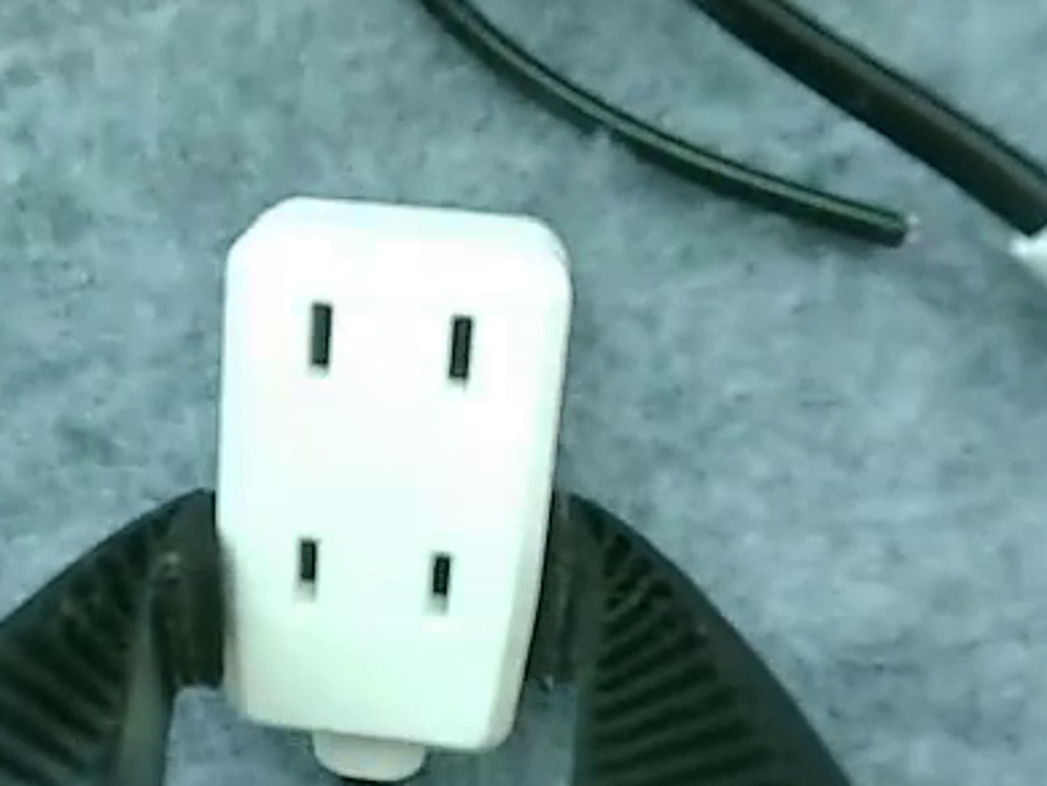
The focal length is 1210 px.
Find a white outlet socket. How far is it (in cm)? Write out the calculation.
Location: (394, 491)
Edges: (219, 478), (549, 504)
Size in pixels = sqrt((549 - 219)^2 + (504 - 478)^2) = 331 px
Physical size ≈ 3.0 cm
Depth = focal length * physical size / size in pixels = 1210 * 3.0 / 331 = 11.0 cm
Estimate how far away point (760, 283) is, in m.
0.11
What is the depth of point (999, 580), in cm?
11.6
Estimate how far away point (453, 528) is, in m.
0.11
